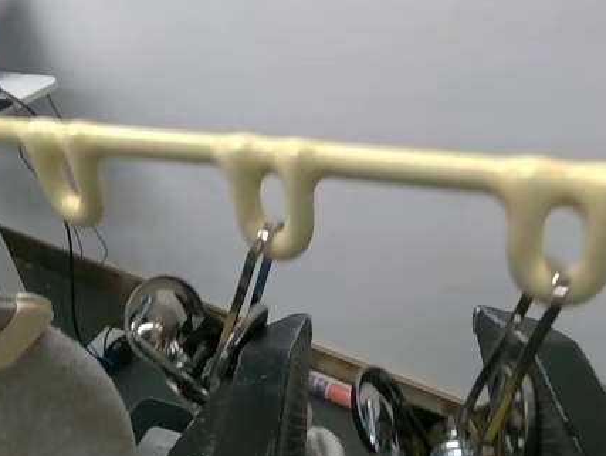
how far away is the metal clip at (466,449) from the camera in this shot 7.5 cm
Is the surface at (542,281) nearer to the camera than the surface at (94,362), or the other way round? the surface at (542,281)
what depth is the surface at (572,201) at 6.6 cm
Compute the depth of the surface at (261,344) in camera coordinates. 8.1 cm
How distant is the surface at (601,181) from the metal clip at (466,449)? 4.1 cm
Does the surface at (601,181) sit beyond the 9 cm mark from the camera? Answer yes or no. no
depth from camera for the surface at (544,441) 6.6 cm
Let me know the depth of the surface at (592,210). 6.5 cm
